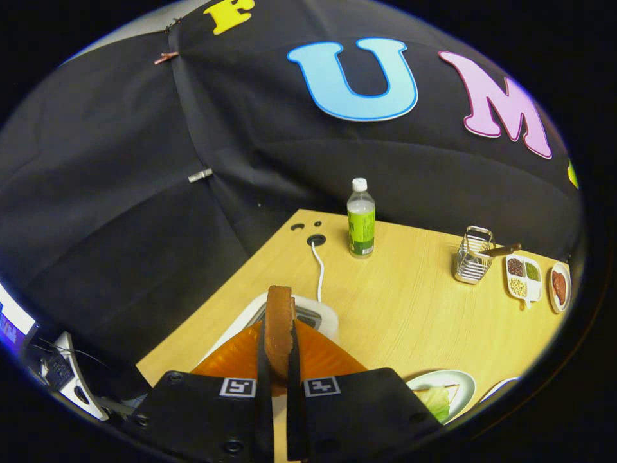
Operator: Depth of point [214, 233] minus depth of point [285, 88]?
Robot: About 31.6 centimeters
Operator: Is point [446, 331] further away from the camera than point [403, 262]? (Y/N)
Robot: N
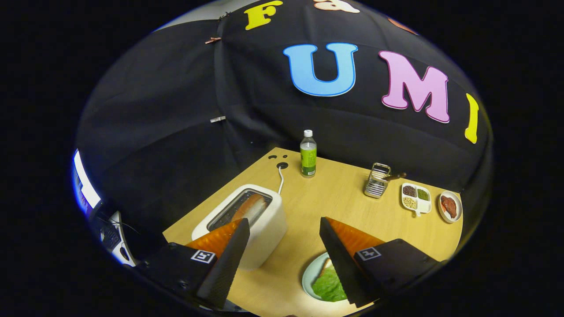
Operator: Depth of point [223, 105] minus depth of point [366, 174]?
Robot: About 19.5 centimeters
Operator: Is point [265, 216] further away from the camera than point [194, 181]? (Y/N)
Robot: N
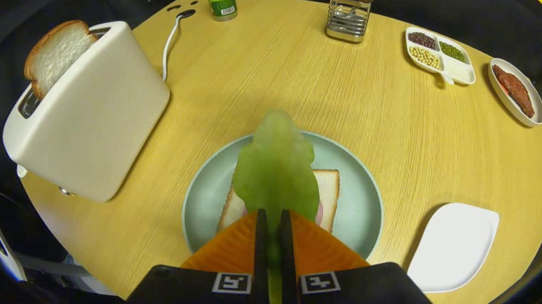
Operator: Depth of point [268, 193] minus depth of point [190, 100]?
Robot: About -17.5 centimeters
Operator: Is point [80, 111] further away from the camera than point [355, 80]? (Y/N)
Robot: N
